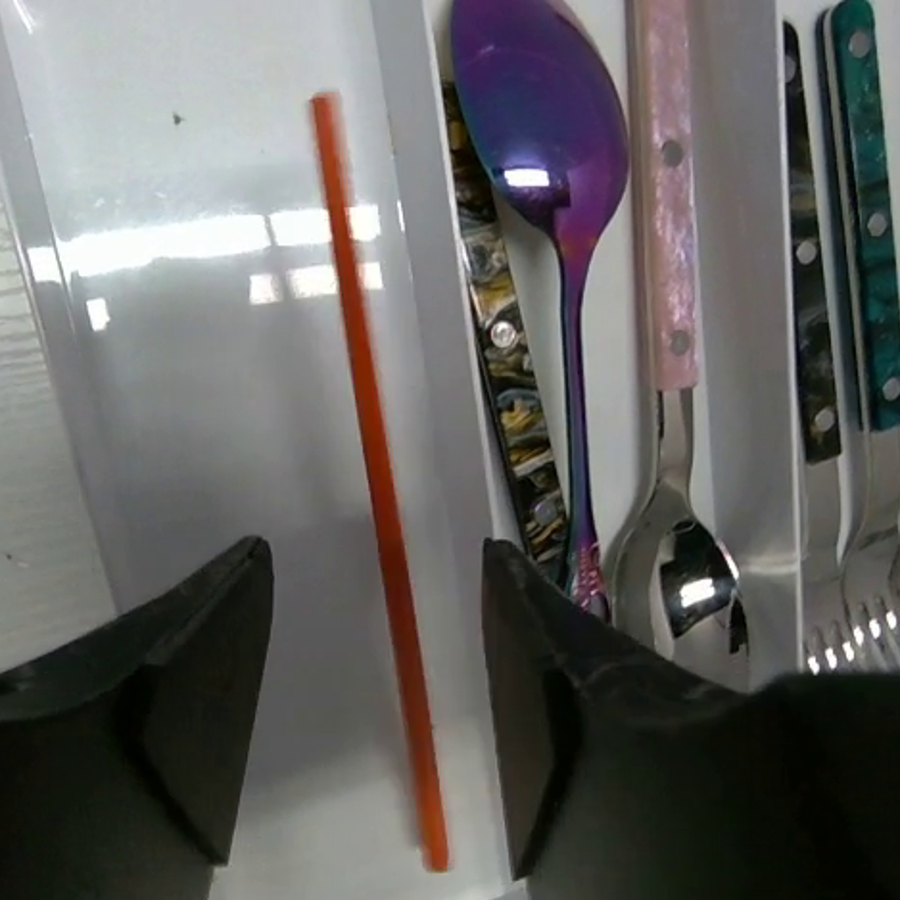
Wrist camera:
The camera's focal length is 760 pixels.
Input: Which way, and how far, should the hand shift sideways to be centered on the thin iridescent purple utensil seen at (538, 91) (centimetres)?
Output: Right: 3 centimetres.
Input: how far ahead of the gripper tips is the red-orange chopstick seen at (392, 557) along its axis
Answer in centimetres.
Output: 2 centimetres.
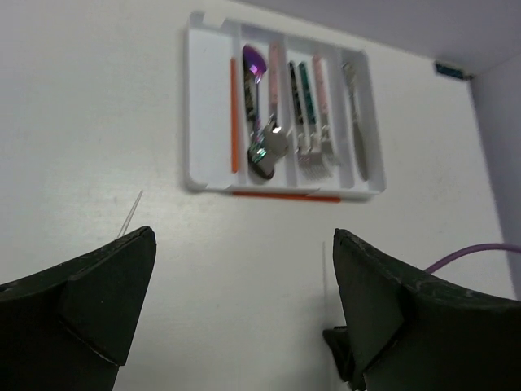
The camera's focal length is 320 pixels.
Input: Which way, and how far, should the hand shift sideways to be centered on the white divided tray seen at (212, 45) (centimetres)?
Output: Left: 6 centimetres.
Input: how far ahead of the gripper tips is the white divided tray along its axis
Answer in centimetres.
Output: 42 centimetres.
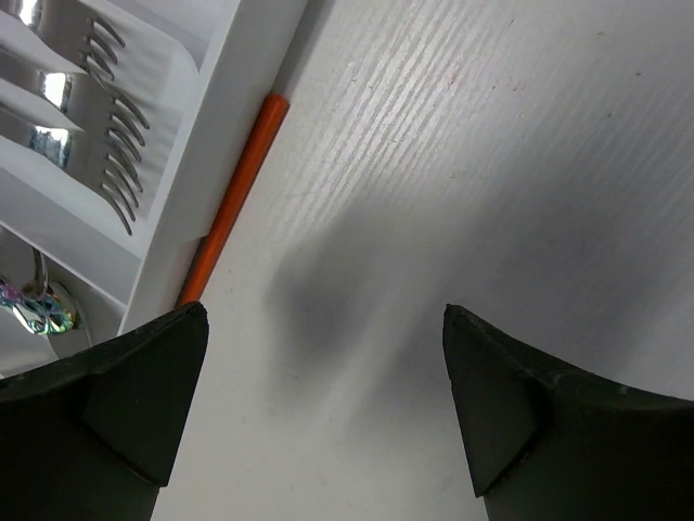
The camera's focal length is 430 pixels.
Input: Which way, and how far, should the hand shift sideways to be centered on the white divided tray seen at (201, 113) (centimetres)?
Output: Left: 4 centimetres.
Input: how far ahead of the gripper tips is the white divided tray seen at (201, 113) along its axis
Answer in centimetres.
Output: 4 centimetres.
